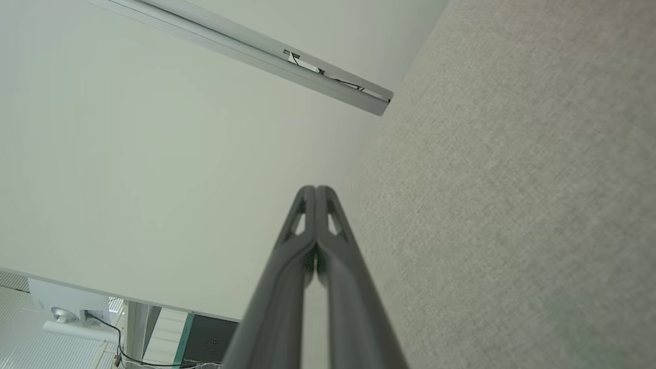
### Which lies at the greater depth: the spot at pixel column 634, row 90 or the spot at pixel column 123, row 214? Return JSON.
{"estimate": "spot at pixel column 123, row 214"}

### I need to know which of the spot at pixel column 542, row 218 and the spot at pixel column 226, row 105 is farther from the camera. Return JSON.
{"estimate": "spot at pixel column 226, row 105"}

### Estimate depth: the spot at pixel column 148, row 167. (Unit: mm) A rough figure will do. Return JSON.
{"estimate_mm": 783}

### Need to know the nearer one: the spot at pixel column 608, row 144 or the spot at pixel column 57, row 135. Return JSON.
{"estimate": "spot at pixel column 608, row 144"}

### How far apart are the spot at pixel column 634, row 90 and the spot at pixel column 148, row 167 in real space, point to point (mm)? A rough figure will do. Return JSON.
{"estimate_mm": 886}

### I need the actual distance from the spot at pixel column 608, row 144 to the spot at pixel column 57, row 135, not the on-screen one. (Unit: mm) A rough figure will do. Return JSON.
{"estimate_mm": 985}

